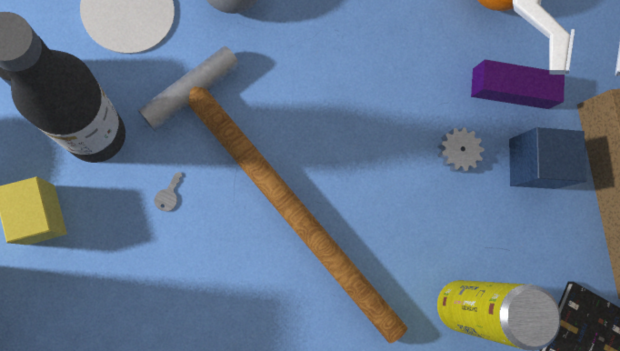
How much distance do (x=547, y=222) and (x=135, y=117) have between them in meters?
0.459

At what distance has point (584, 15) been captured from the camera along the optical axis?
64.9 cm

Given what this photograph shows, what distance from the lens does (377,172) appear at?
22.50 inches

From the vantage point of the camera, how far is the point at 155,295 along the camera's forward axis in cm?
51.1

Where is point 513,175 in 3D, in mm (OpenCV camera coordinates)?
(222, 0, 590)

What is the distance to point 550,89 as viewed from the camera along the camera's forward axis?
1.943 ft

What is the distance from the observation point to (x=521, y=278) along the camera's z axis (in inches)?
22.81

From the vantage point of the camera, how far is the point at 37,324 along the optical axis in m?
0.488

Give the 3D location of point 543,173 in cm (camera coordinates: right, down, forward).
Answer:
(23.5, -0.2, 54.5)

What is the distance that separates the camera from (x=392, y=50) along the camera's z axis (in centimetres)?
59.8

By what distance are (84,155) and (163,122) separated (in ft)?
0.267

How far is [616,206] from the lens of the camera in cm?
58.3

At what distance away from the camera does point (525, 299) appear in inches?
17.08

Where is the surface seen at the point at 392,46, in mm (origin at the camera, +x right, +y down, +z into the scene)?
(91, -143, 599)
